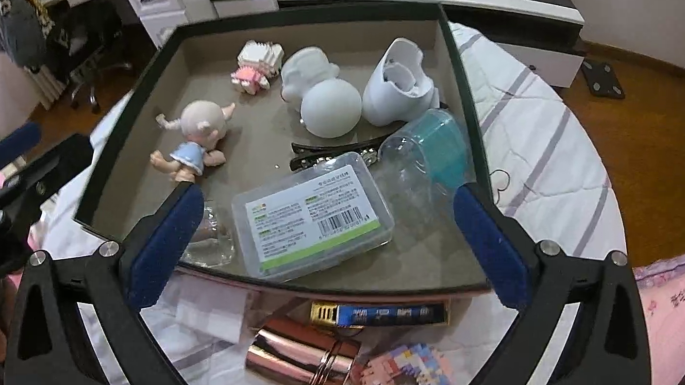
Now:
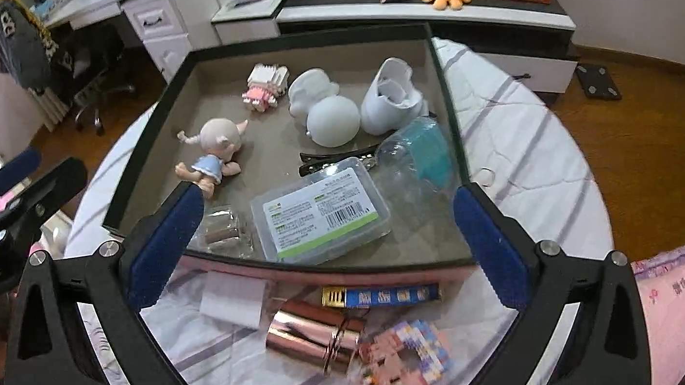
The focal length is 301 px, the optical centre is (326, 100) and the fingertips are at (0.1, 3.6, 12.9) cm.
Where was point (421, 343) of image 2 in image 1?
[421, 370]
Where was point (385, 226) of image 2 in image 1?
[386, 236]
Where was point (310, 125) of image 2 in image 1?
[305, 112]
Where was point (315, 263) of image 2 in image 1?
[303, 277]
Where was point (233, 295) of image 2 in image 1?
[211, 304]
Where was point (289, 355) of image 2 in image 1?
[271, 378]
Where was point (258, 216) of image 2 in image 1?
[239, 217]
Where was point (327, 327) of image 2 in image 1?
[316, 350]
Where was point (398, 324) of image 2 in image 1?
[397, 348]
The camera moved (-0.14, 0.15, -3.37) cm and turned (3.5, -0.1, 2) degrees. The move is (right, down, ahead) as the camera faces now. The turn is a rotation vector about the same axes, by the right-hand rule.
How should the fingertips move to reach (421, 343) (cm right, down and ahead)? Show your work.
Match in image 1: (421, 370)
Lens distortion: too large to triangulate
Estimated depth ≈ 12.8 cm
Right of the camera ≈ 5.7 cm
Down from the camera ≈ 14.4 cm
Offset = (right, down, depth) - fingertips = (5.7, 14.4, 12.8) - (0.1, 3.6, 12.9) = (5.6, 10.8, -0.1) cm
Would the fingertips close on that exact spot? no
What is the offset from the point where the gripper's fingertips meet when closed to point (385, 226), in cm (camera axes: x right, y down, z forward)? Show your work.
Match in image 1: (386, 236)
Lens distortion: small
Without the rotation = (386, 236) rotated by (-3.5, 0.1, -2) degrees = (394, 257)
Parallax in y = 257 - 226 = 31 px
Pixels from centre = 257 - 100 = 157 px
Depth = (focal length * move down - pixels from centre * move ahead) / parallax = (301 * 0.15 - 157 * (-3.37)) / 31 = (45.15 - (-529.09)) / 31 = 574.24 / 31 = 18.5 cm
Right of the camera ≈ 3.9 cm
Down from the camera ≈ 8.4 cm
Offset = (right, down, depth) - fingertips = (3.9, 8.4, 18.5) - (0.1, 3.6, 12.9) = (3.8, 4.8, 5.6) cm
Would the fingertips close on that exact spot? no
